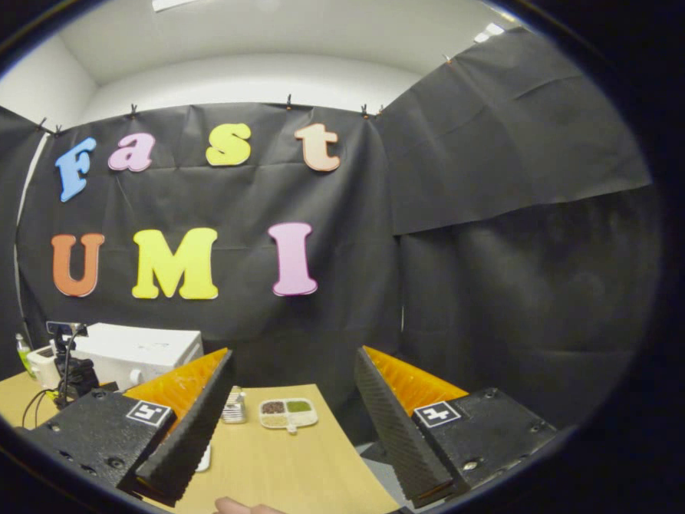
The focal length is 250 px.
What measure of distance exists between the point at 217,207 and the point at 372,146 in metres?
0.806

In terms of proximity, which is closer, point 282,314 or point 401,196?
point 282,314

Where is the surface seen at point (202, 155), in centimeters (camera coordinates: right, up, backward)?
(-56.5, 49.8, -83.7)

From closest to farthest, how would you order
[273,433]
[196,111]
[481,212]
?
[273,433] < [481,212] < [196,111]

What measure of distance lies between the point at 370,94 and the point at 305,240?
1109 mm

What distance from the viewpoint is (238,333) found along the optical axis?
0.827 metres

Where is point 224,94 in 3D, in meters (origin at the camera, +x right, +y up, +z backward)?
(-0.534, 0.948, -0.886)

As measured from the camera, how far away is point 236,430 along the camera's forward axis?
0.446 metres

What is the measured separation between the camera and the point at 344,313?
1.014 meters

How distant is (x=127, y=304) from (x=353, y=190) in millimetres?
1095

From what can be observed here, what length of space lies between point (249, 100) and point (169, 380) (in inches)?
52.46

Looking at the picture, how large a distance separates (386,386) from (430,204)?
0.874 m

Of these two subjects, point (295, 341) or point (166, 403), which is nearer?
point (166, 403)

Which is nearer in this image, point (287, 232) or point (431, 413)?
point (431, 413)

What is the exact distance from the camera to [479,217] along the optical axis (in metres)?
0.679

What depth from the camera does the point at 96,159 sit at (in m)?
0.600

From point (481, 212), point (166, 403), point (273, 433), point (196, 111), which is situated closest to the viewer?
point (166, 403)

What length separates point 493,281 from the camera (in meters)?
0.656

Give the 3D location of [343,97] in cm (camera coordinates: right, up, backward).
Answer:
(6.6, 102.1, -113.2)

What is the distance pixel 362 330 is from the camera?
102.1cm

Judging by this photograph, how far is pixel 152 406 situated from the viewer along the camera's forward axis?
0.184 ft

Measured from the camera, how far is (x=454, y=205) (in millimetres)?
766

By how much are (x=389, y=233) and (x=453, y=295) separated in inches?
16.89
